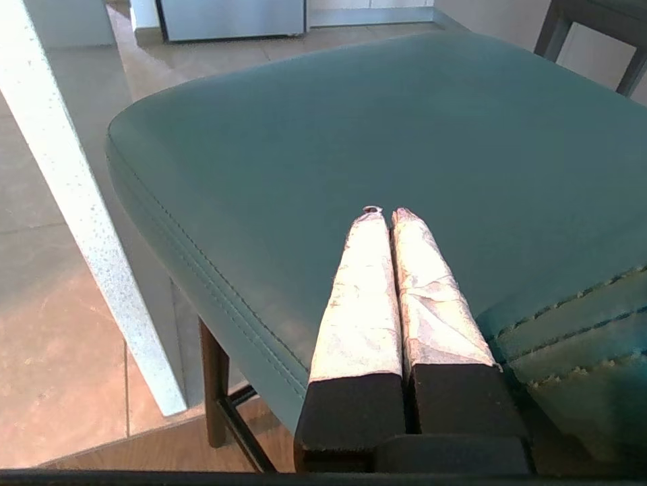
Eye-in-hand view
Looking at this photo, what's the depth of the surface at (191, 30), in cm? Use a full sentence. The distance from the camera to the surface at (191, 30) comes out to 198.2 centimeters.
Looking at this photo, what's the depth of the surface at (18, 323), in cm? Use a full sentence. The distance from the camera to the surface at (18, 323) comes out to 93.2 centimeters.
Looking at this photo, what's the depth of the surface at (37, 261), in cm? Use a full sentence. The distance from the camera to the surface at (37, 261) comes out to 105.9 centimeters.
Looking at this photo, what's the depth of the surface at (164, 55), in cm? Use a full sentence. The distance from the camera to the surface at (164, 55) comes out to 191.3 centimeters.
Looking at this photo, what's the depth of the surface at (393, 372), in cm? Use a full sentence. The distance from the camera to the surface at (393, 372) comes out to 8.0 centimeters.
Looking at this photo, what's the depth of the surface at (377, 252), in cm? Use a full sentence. The distance from the camera to the surface at (377, 252) comes out to 11.0 centimeters.
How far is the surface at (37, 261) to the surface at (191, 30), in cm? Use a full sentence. The distance separating the surface at (37, 261) and the surface at (191, 30) is roughly 135.4 centimeters.
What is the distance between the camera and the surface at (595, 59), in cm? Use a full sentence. The distance from the camera to the surface at (595, 59) is 146.2 centimeters.
